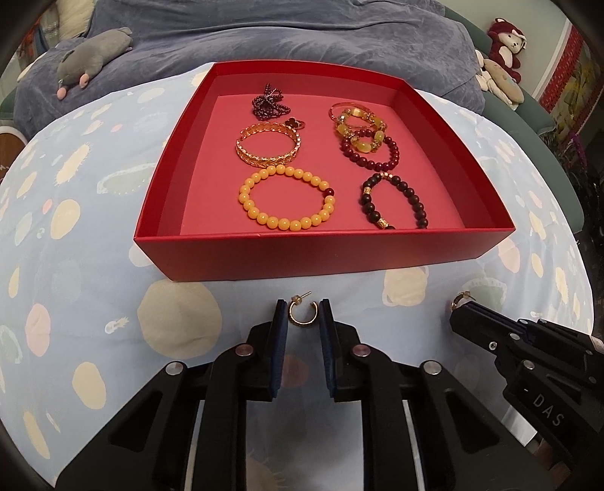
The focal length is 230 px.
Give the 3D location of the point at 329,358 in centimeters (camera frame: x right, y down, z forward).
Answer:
(1.0, 4.2, 7.8)

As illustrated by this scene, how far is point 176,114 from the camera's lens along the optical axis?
0.21 meters

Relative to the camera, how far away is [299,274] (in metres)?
0.13

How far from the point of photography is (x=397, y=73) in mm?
654

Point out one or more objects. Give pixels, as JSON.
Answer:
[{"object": "gold hoop earring", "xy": [302, 313]}]

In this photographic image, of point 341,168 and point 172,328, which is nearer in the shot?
point 172,328

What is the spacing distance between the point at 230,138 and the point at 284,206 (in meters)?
0.10

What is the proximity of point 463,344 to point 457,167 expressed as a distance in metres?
0.16

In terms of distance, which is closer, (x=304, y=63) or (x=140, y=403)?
(x=140, y=403)

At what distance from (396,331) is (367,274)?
4.1cm

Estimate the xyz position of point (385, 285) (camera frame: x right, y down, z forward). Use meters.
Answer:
(0.054, 0.026, 0.142)

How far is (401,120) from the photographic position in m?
0.25

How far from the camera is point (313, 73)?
0.22 meters

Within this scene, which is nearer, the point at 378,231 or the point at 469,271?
the point at 378,231

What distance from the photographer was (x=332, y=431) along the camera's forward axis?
0.317 feet

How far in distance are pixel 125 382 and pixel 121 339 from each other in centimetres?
2.8

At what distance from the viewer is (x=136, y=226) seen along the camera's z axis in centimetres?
8.4

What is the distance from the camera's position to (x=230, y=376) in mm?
63
